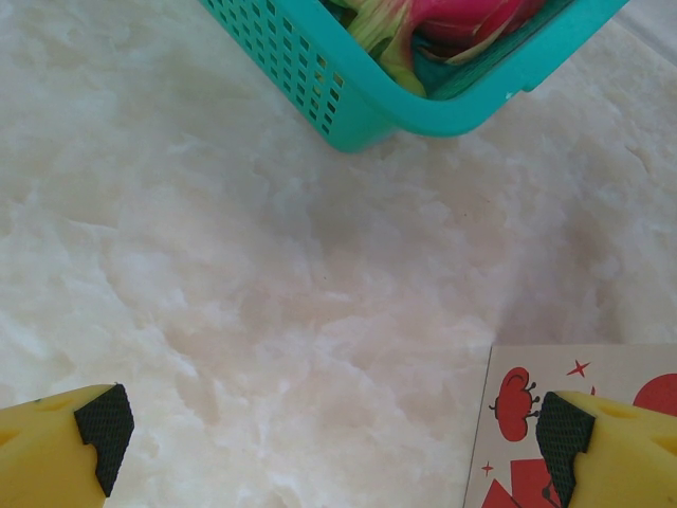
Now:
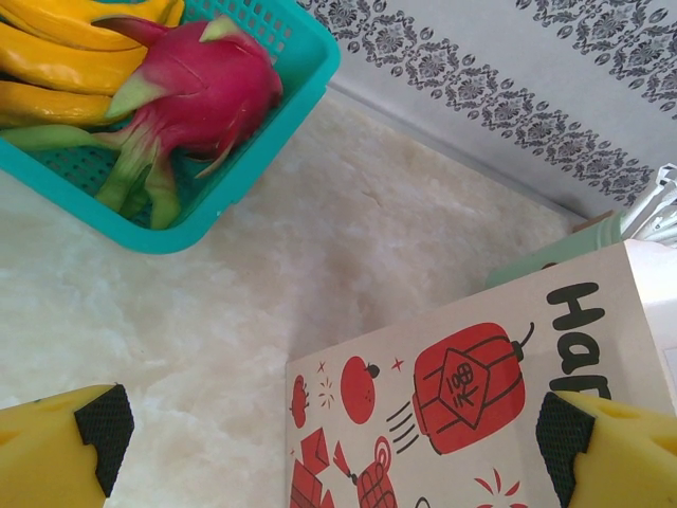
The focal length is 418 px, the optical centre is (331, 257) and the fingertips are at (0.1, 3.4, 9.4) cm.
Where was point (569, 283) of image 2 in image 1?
out of view
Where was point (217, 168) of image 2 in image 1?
[482, 52]
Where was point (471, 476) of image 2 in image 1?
out of view
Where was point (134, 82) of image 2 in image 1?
out of view
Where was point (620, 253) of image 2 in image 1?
out of view
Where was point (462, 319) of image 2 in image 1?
out of view
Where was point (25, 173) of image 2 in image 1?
out of view
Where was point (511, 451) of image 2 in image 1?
out of view
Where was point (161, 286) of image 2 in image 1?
[360, 203]
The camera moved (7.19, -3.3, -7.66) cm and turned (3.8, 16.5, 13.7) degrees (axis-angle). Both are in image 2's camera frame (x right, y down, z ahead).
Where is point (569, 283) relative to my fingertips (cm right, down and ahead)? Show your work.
Same point in image 1: out of view, so can't triangulate
Depth by eye ≈ 13.9 cm
Right of the camera = (x - centre x) * depth / focal length = (569 - 331) * 13.9 / 418 = 7.9 cm
Down from the camera = (y - centre y) * depth / focal length = (283 - 257) * 13.9 / 418 = 0.9 cm
From the fingertips = (right, down, depth) - fingertips = (7.9, 0.9, 13.9) - (0.1, 3.4, 9.4) = (7.8, -2.5, 4.5) cm
Would the fingertips close on that exact spot? no
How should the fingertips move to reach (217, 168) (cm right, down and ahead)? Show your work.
Same point in image 1: (482, 52)
Lens distortion: small
Corrected for the turn = (482, 52) rotated by (-3.8, -16.5, -13.7) degrees = (309, 79)
Disparity in x = 309 - 217 = 92 px
Pixels from centre = 309 - 331 = -22 px
Depth = (focal length * move right - pixels from centre * move ahead) / disparity = (418 * 7.19 - (-22) * (-7.66)) / 92 = (3005.42 - 168.52) / 92 = 2836.9 / 92 = 30.8 cm
Right of the camera = (x - centre x) * depth / focal length = (217 - 331) * 30.8 / 418 = -8.4 cm
Down from the camera = (y - centre y) * depth / focal length = (168 - 257) * 30.8 / 418 = -6.6 cm
From the fingertips = (right, down, depth) - fingertips = (-8.4, -6.6, 30.8) - (0.1, 3.4, 9.4) = (-8.5, -10.0, 21.4) cm
Would the fingertips close on that exact spot? no
